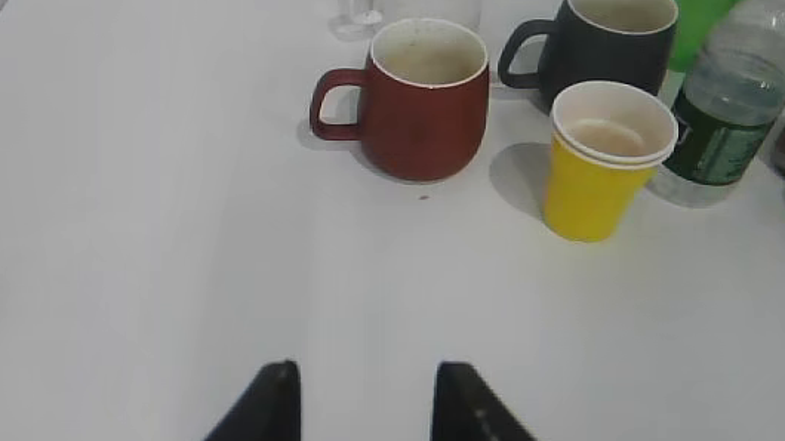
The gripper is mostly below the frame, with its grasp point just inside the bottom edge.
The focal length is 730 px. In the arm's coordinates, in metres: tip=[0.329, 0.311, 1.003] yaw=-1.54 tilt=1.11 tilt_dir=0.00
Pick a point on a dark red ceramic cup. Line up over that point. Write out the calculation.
Dark red ceramic cup: at (440, 132)
Going straight down, the gripper lands: below the picture
Offset right in the picture ≈ 0.062 m
Offset up in the picture ≈ 0.297 m
Picture right, in the arm's axes = (cos(yaw), sin(yaw)) = (cos(-1.54), sin(-1.54)) = (0.031, -1.000)
Picture up, in the arm's axes = (-sin(yaw), cos(yaw)) = (1.000, 0.031)
Move = offset right × picture right + offset up × picture up = 0.062 × (0.031, -1.000) + 0.297 × (1.000, 0.031) = (0.299, -0.053) m
New position = tip + move = (0.329, 0.311) + (0.299, -0.053) = (0.628, 0.258) m
Length of the move = √(0.299² + (-0.053)²) = 0.304 m
Lined up before the move (within 0.02 m)? 0.304 ≥ 0.02, so no
